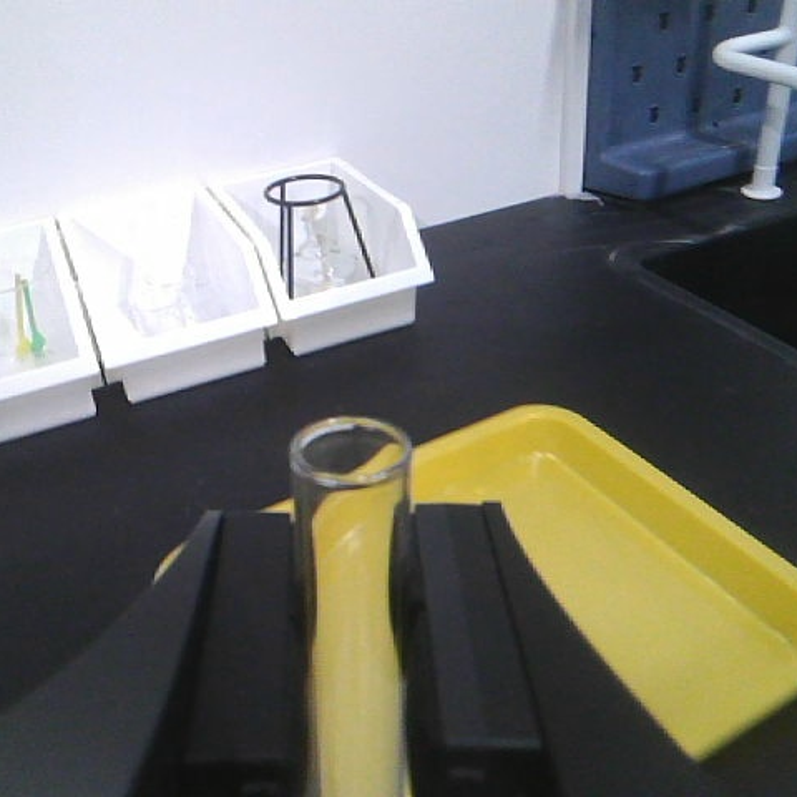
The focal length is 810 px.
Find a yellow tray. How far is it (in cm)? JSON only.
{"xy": [716, 630], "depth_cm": 47.0}
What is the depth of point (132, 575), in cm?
54.8
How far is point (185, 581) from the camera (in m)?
0.095
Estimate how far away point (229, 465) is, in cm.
63.8
